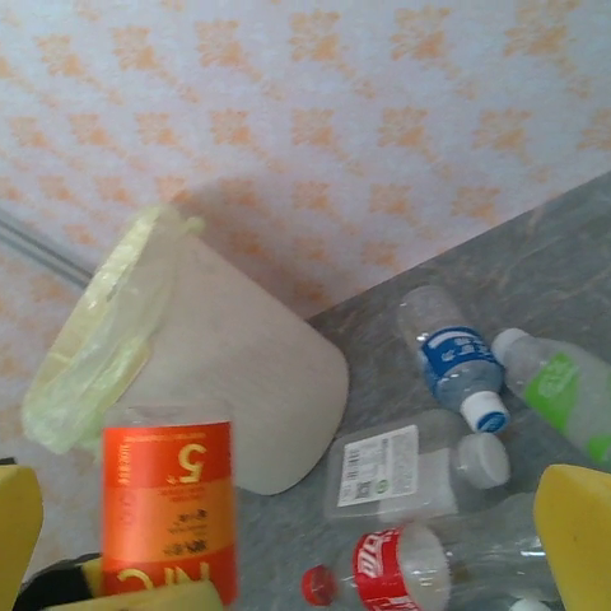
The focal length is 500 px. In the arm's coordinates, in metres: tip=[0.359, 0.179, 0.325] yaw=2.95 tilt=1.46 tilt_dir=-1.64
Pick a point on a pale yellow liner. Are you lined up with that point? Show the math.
Pale yellow liner: at (97, 357)
Going straight down, the gripper lands: right of the picture
Offset right in the picture ≈ -0.270 m
Offset up in the picture ≈ 0.274 m
Picture right, in the arm's axes = (cos(yaw), sin(yaw)) = (cos(2.95), sin(2.95)) = (-0.982, 0.190)
Picture up, in the arm's axes = (-sin(yaw), cos(yaw)) = (-0.190, -0.982)
Move = offset right × picture right + offset up × picture up = -0.270 × (-0.982, 0.190) + 0.274 × (-0.190, -0.982) = (0.213, -0.320) m
Goal = tip + move = (0.359, 0.179) + (0.213, -0.320) = (0.572, -0.141) m
Distance to move = √(0.213² + (-0.320)²) = 0.384 m
Lined up (within 0.02 m)? 0.384 ≥ 0.02, so no
